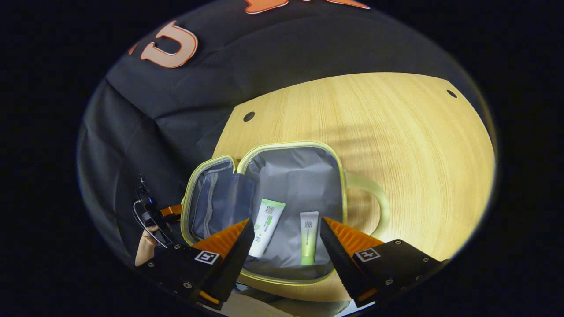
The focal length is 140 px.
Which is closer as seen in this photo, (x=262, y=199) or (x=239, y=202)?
(x=239, y=202)

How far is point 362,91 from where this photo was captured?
34.5 centimetres

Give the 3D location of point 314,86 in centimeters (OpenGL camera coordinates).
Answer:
(12.2, 32.4, -45.1)

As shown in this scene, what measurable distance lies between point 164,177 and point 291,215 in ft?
3.089

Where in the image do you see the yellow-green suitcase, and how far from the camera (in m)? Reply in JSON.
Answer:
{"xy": [264, 159], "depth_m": 0.338}

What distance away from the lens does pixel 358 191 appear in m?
0.247

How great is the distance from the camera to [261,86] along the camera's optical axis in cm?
49.0

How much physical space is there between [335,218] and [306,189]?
91 millimetres

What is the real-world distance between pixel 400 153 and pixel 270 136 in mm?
361

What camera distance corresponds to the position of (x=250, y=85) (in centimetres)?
47.9

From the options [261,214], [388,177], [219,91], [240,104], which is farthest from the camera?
[240,104]

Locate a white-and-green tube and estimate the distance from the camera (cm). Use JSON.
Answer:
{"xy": [265, 227], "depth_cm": 27.2}

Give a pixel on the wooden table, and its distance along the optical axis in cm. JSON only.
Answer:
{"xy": [396, 132], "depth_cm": 25.0}

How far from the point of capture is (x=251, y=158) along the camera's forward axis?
324 mm

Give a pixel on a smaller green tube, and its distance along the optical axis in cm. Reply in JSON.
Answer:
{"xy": [309, 238], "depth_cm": 23.2}

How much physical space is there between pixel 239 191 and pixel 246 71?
1.510 feet

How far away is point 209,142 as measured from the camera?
721mm

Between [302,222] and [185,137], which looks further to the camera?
[185,137]

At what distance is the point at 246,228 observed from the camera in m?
0.130

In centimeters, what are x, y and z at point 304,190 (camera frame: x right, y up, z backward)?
(4.7, -6.5, -29.1)

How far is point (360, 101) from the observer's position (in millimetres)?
335
